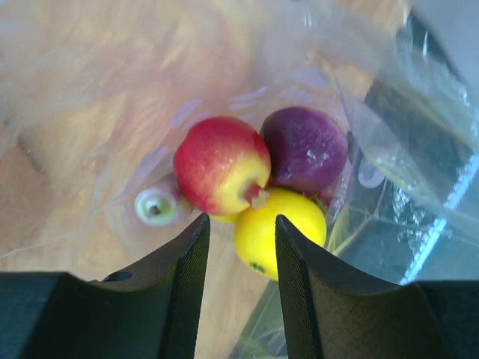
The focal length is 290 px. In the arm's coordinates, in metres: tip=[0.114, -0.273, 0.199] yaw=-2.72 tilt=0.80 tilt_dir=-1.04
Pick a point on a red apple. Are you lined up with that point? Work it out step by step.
Red apple: at (221, 162)
Where the gripper would land if lowered straight down: (253, 204)
Error right in the picture ≈ -0.022 m
Error up in the picture ≈ 0.030 m
Picture right, in the arm's axes = (cos(yaw), sin(yaw)) = (cos(-2.72), sin(-2.72)) = (-0.912, -0.409)
Picture up, in the arm's axes = (-sin(yaw), cos(yaw)) = (0.409, -0.912)
Move = error right × picture right + error up × picture up = -0.022 × (-0.912, -0.409) + 0.030 × (0.409, -0.912) = (0.032, -0.018) m
Target = tip + move = (0.114, -0.273) + (0.032, -0.018) = (0.146, -0.291) m
Distance to move = √(0.032² + (-0.018)²) = 0.037 m
Lined up (within 0.02 m)? 0.037 ≥ 0.02, so no
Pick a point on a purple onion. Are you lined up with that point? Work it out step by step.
Purple onion: at (307, 142)
Where the gripper would land if lowered straight down: (253, 204)
Error right in the picture ≈ 0.039 m
Error up in the picture ≈ 0.046 m
Picture right, in the arm's axes = (cos(yaw), sin(yaw)) = (cos(-2.72), sin(-2.72)) = (-0.912, -0.409)
Picture up, in the arm's axes = (-sin(yaw), cos(yaw)) = (0.409, -0.912)
Move = error right × picture right + error up × picture up = 0.039 × (-0.912, -0.409) + 0.046 × (0.409, -0.912) = (-0.017, -0.058) m
Target = tip + move = (0.114, -0.273) + (-0.017, -0.058) = (0.097, -0.331) m
Distance to move = √((-0.017)² + (-0.058)²) = 0.060 m
Lined up (within 0.02 m)? 0.060 ≥ 0.02, so no
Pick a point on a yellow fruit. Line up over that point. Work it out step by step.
Yellow fruit: at (255, 246)
Where the gripper would land if lowered straight down: (253, 204)
Error right in the picture ≈ 0.000 m
Error up in the picture ≈ -0.036 m
Picture right, in the arm's axes = (cos(yaw), sin(yaw)) = (cos(-2.72), sin(-2.72)) = (-0.912, -0.409)
Picture up, in the arm's axes = (-sin(yaw), cos(yaw)) = (0.409, -0.912)
Move = error right × picture right + error up × picture up = 0.000 × (-0.912, -0.409) + (-0.036) × (0.409, -0.912) = (-0.015, 0.033) m
Target = tip + move = (0.114, -0.273) + (-0.015, 0.033) = (0.099, -0.240) m
Distance to move = √((-0.015)² + 0.033²) = 0.036 m
Lined up to begin with (within 0.02 m)? 0.036 ≥ 0.02, so no
